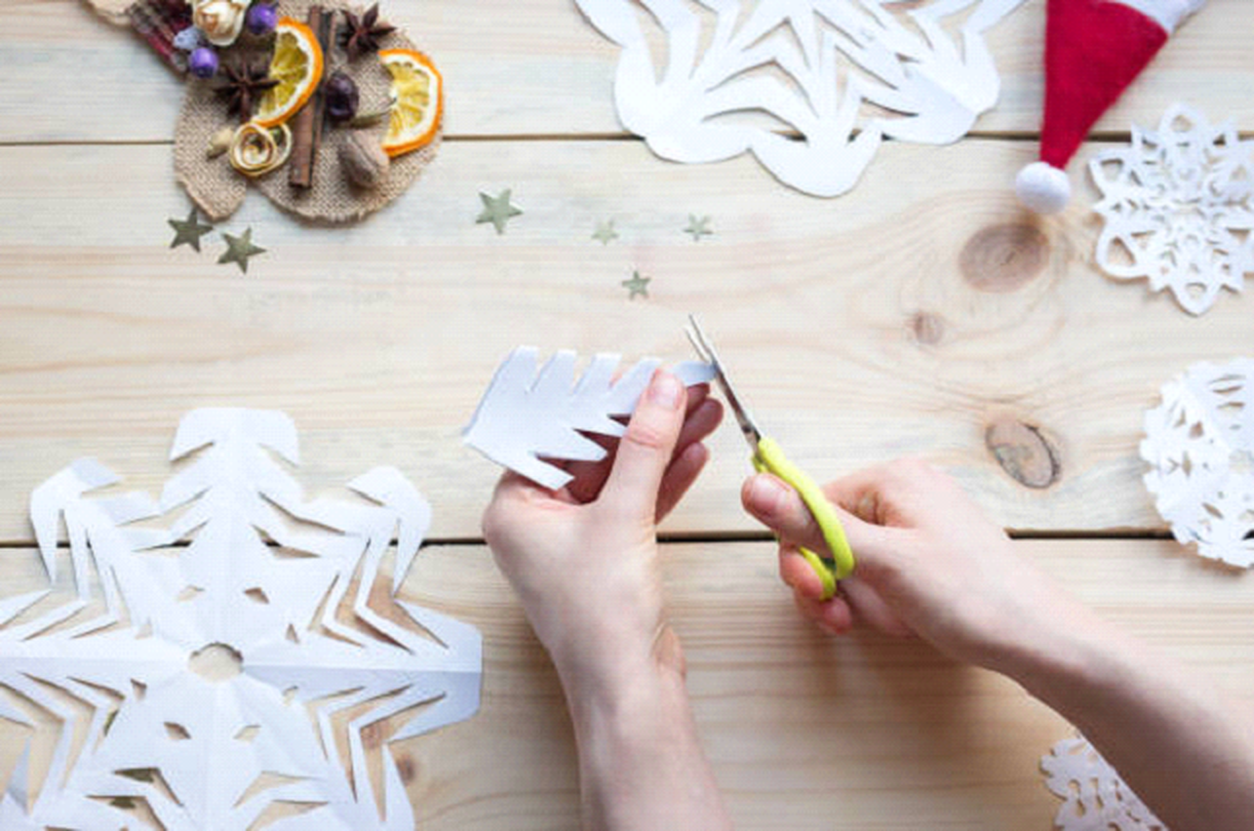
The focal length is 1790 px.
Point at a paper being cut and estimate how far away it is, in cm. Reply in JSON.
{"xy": [558, 410], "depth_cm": 74.3}
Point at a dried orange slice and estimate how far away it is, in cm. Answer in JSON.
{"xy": [412, 100], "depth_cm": 82.4}
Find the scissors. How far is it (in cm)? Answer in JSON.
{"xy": [784, 473], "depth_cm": 71.5}
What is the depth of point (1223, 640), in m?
0.79
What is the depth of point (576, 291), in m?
0.81
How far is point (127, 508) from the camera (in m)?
0.79
